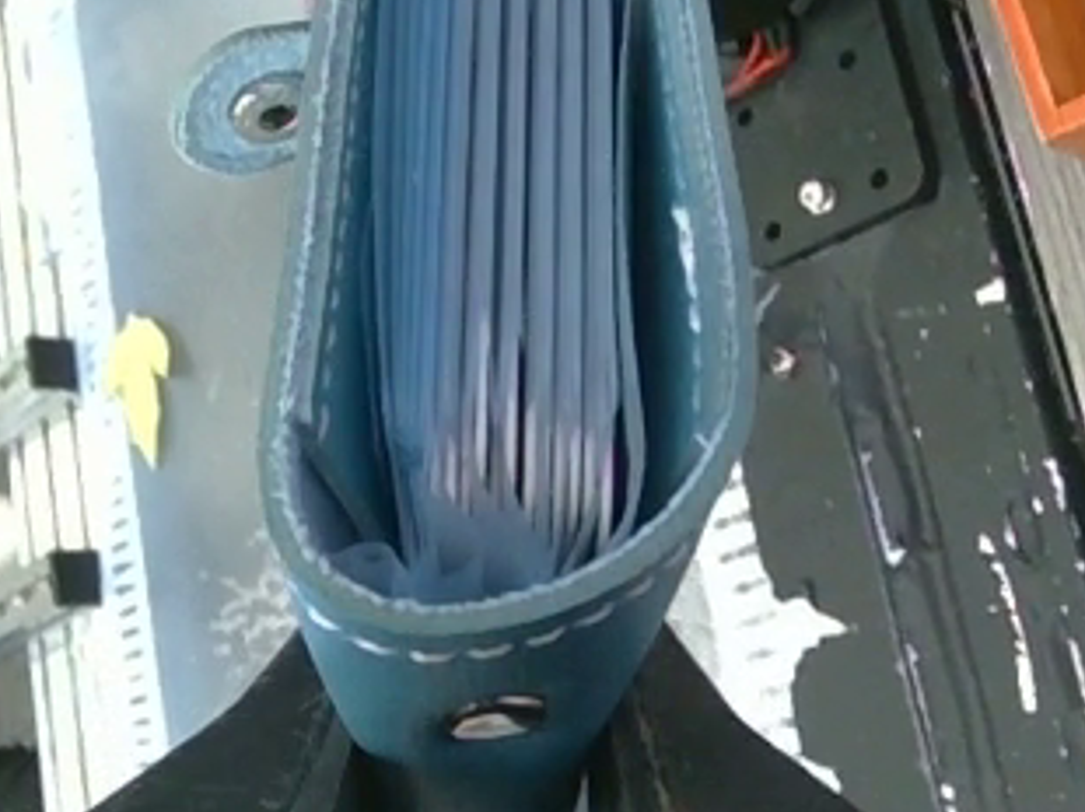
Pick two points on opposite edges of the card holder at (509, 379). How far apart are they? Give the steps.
Actual size ≈ 3.0 cm
Edges: (262, 429), (749, 347)
Size in pixels = √((749 − 262)² + (429 − 347)²) = 494 px
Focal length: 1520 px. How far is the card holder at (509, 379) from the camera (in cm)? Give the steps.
Depth = focal length × actual size / size in pixels = 1520 × 3.0 / 494 = 9.2 cm
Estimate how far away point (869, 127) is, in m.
0.454
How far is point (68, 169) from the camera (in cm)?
81.5
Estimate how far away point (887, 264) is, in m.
0.456
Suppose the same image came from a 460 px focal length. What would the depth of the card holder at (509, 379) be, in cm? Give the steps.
Depth = focal length × actual size / size in pixels = 460 × 3.0 / 494 = 2.8 cm
